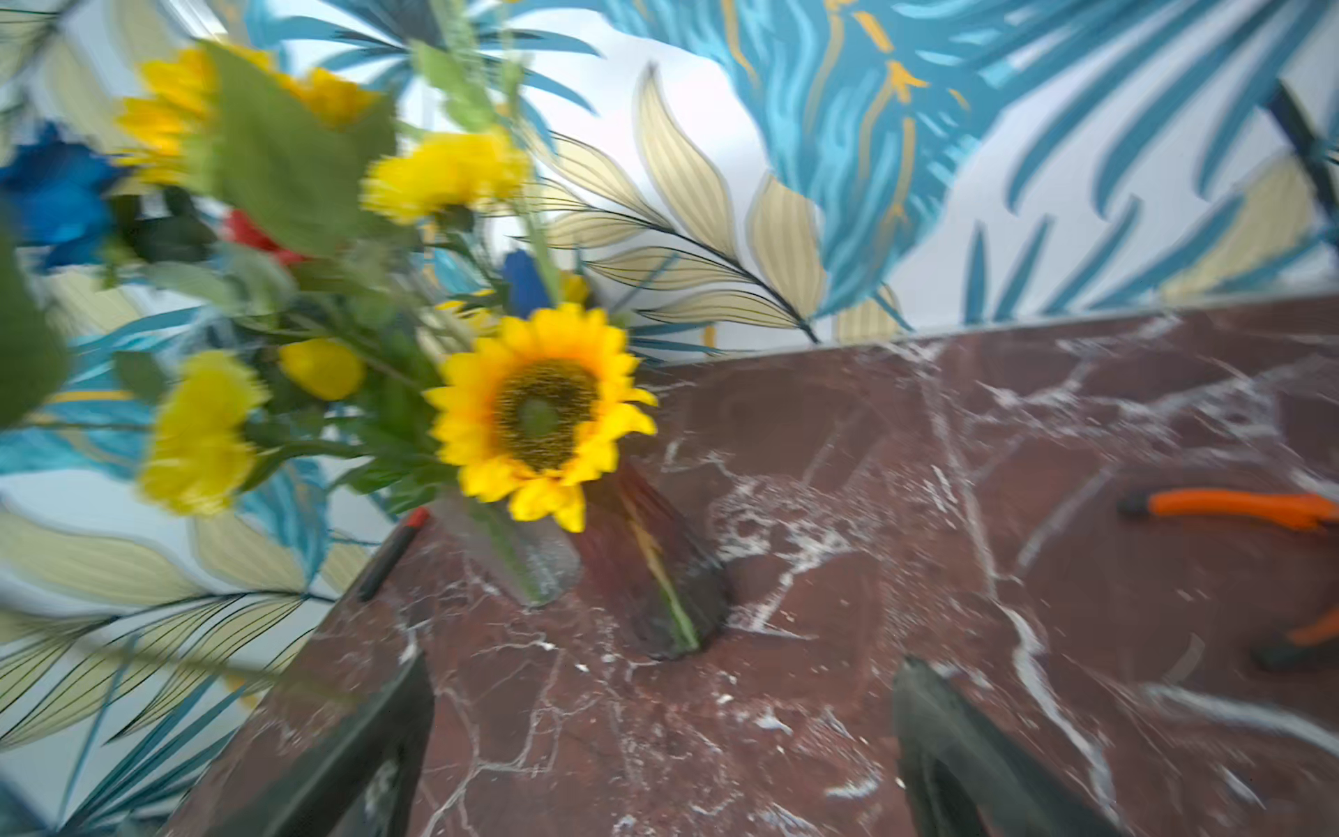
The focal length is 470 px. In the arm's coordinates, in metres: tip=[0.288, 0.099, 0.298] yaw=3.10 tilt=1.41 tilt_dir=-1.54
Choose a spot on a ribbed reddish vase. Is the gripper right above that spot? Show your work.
Ribbed reddish vase: pixel (653, 570)
Where the gripper would land: below the picture
Error right in the picture ≈ -0.088 m
Error up in the picture ≈ 0.172 m
Picture right, in the arm's axes = (cos(yaw), sin(yaw)) = (cos(3.10), sin(3.10)) = (-0.999, 0.042)
Picture up, in the arm's axes = (-sin(yaw), cos(yaw)) = (-0.042, -0.999)
Move = error right · picture right + error up · picture up = -0.088 · (-0.999, 0.042) + 0.172 · (-0.042, -0.999) = (0.081, -0.176) m
New position = tip + move = (0.288, 0.099) + (0.081, -0.176) = (0.369, -0.077) m
Length of the move = √(0.081² + (-0.176)²) = 0.194 m
Lined up (within 0.02 m)? 0.194 ≥ 0.02, so no
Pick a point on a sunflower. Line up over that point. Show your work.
Sunflower: pixel (532, 399)
Where the gripper would land: below the picture
Error right in the picture ≈ -0.071 m
Error up in the picture ≈ 0.138 m
Picture right, in the arm's axes = (cos(yaw), sin(yaw)) = (cos(3.10), sin(3.10)) = (-0.999, 0.042)
Picture up, in the arm's axes = (-sin(yaw), cos(yaw)) = (-0.042, -0.999)
Move = error right · picture right + error up · picture up = -0.071 · (-0.999, 0.042) + 0.138 · (-0.042, -0.999) = (0.065, -0.141) m
New position = tip + move = (0.288, 0.099) + (0.065, -0.141) = (0.353, -0.042) m
Length of the move = √(0.065² + (-0.141)²) = 0.155 m
Lined up to begin with (within 0.02 m)? 0.155 ≥ 0.02, so no
